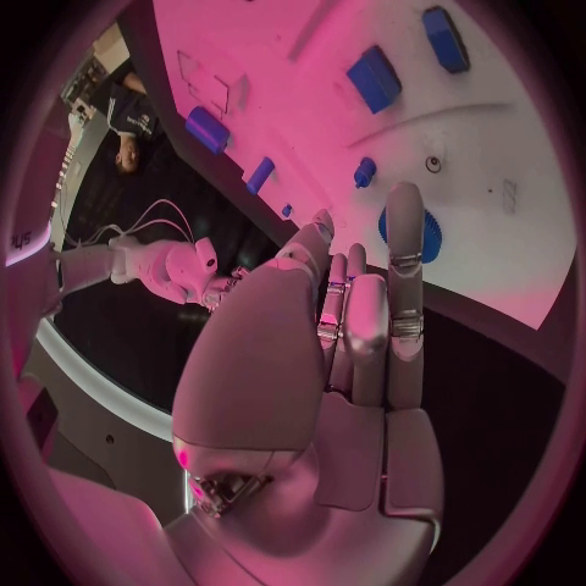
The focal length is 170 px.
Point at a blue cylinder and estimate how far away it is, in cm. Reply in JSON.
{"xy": [256, 180], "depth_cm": 16.9}
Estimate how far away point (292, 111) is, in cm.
10.8
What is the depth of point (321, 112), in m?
0.092
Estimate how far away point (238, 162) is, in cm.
24.5
